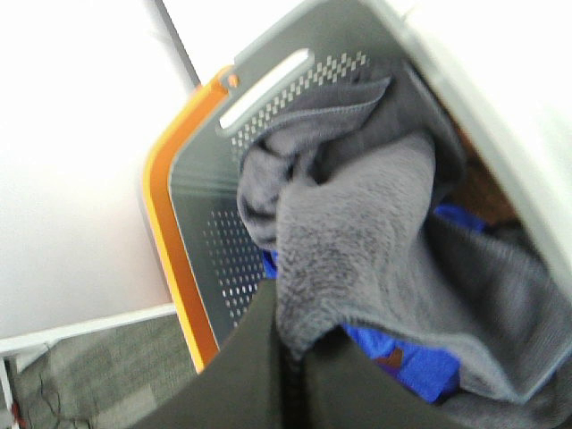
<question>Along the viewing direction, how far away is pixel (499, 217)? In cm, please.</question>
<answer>38.9</answer>
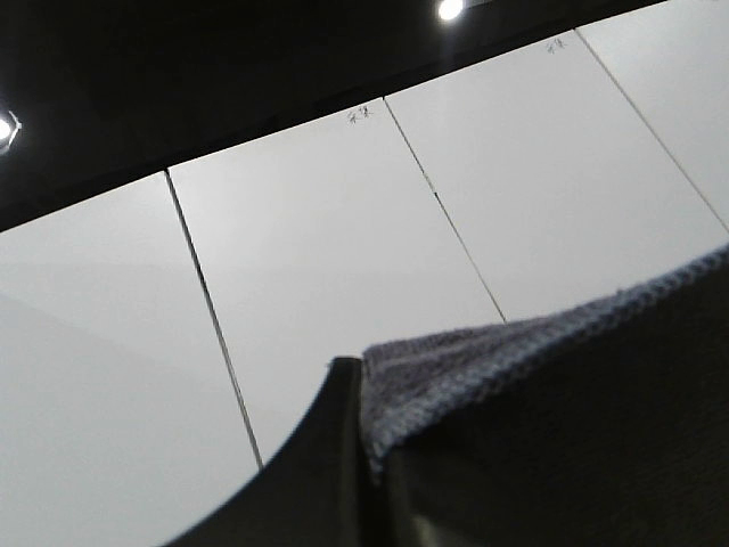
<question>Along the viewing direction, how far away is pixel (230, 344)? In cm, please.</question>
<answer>80.9</answer>
